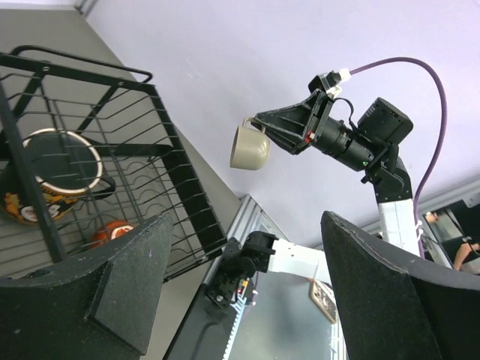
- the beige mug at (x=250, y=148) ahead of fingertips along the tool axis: 9.3 inches
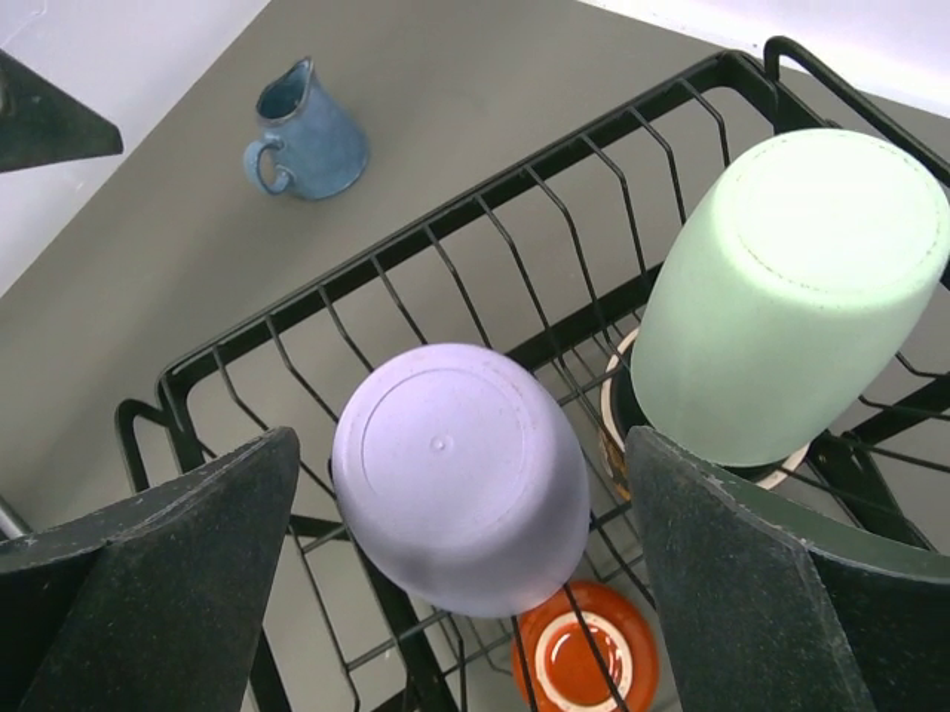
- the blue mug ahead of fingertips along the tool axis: 15.5 inches
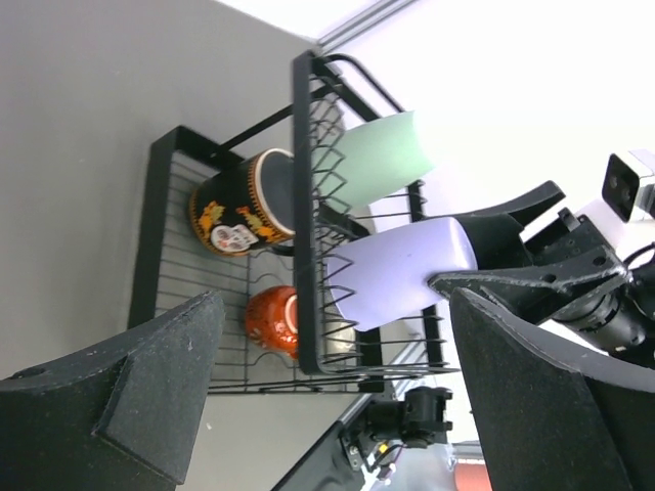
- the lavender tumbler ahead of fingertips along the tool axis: 4.3 inches
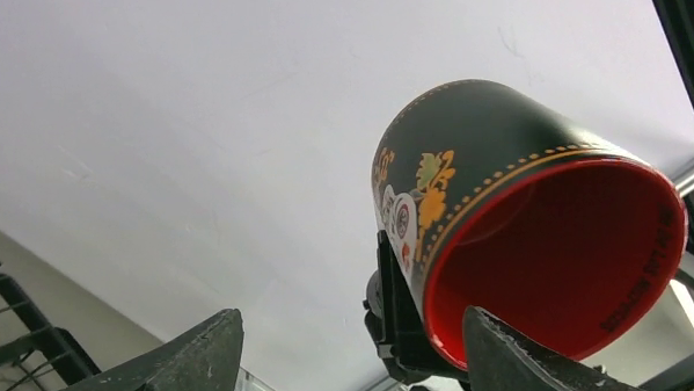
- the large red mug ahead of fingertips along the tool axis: 3.9 inches
